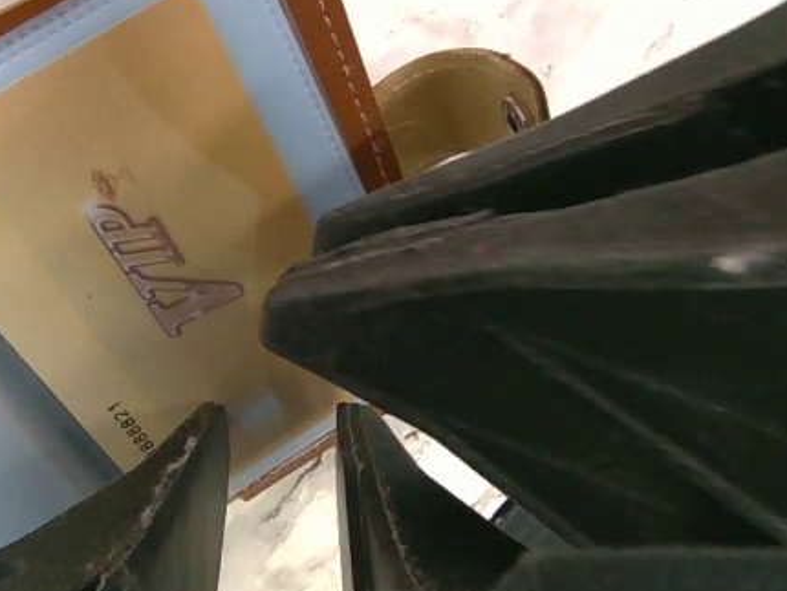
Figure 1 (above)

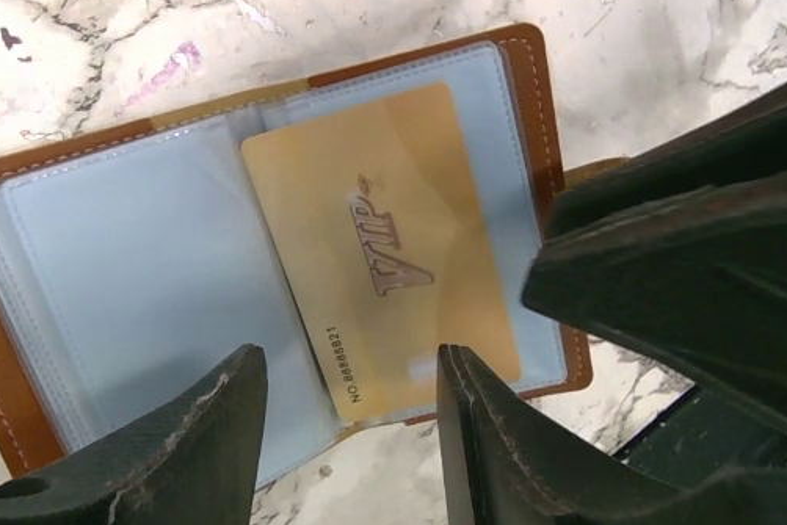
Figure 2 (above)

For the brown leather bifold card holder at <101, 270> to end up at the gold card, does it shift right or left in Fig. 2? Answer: Right.
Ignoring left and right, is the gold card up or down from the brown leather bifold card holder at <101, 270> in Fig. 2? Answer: Up.
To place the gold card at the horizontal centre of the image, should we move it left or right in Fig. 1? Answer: Right.
